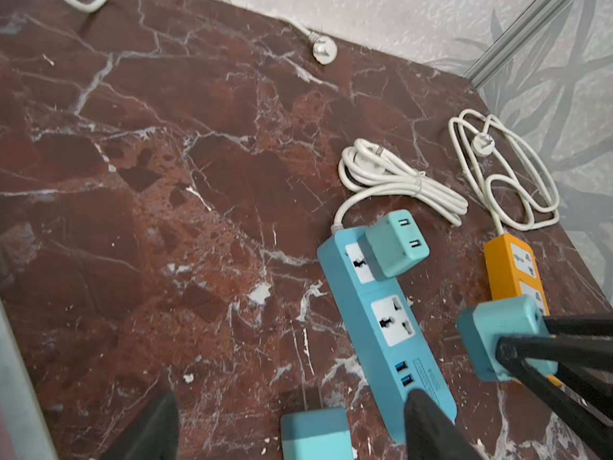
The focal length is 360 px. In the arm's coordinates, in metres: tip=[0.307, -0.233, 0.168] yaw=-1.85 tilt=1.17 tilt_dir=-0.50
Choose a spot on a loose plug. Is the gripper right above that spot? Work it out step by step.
Loose plug: at (319, 457)
Going straight down, the gripper lands at: (168, 456)
Gap right in the image ≈ 0.086 m
Gap up in the image ≈ 0.001 m
Image right, in the arm's axes = (cos(yaw), sin(yaw)) = (cos(-1.85), sin(-1.85)) = (-0.276, -0.961)
Image up, in the arm's axes = (-sin(yaw), cos(yaw)) = (0.961, -0.276)
Move = gap right × image right + gap up × image up = 0.086 × (-0.276, -0.961) + 0.001 × (0.961, -0.276) = (-0.023, -0.083) m
Goal = tip + move = (0.307, -0.233) + (-0.023, -0.083) = (0.284, -0.316) m
Length of the move = √((-0.023)² + (-0.083)²) = 0.086 m
Lined up (within 0.02 m)? 0.086 ≥ 0.02, so no
